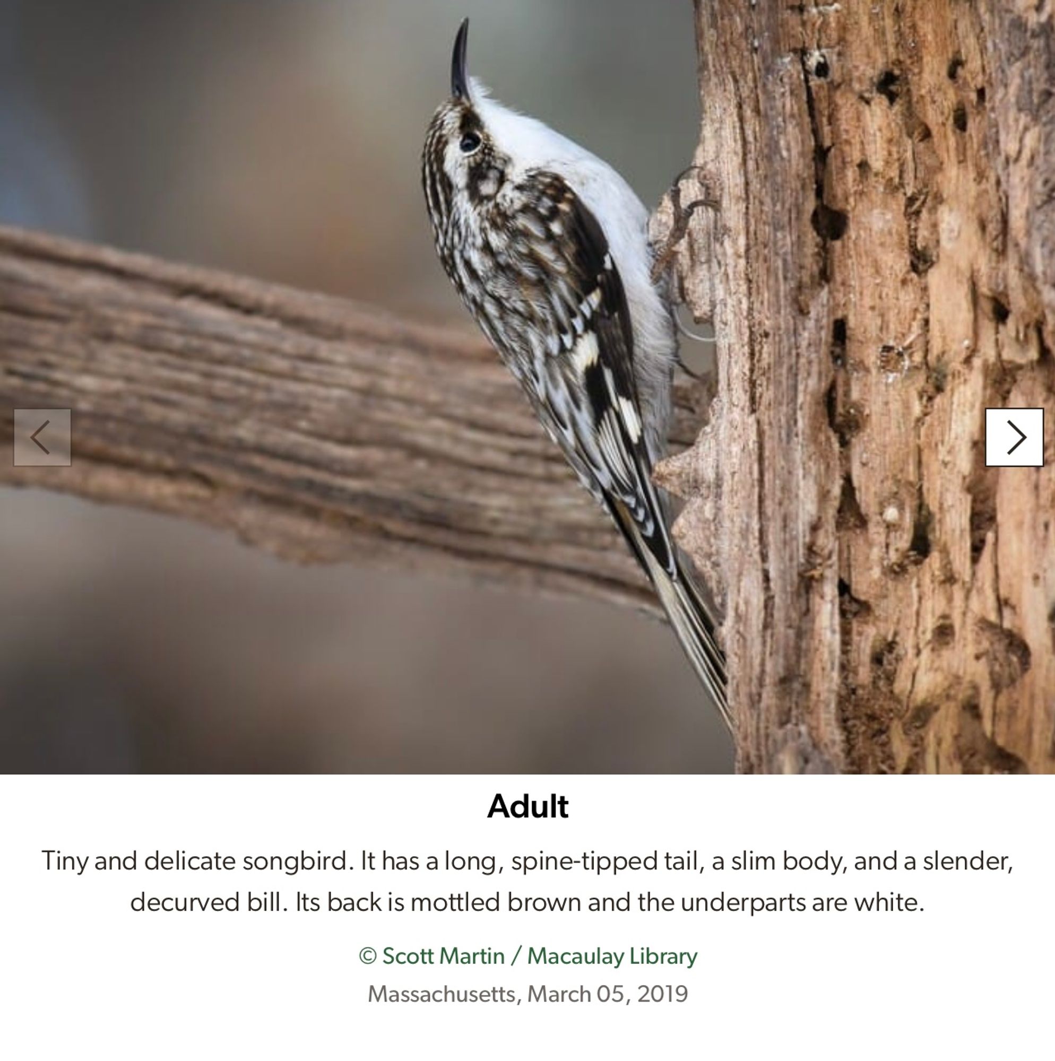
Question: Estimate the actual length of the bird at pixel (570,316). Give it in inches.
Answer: About 4.9 inches.

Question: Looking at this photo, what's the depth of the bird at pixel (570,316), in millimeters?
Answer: About 333 millimeters.

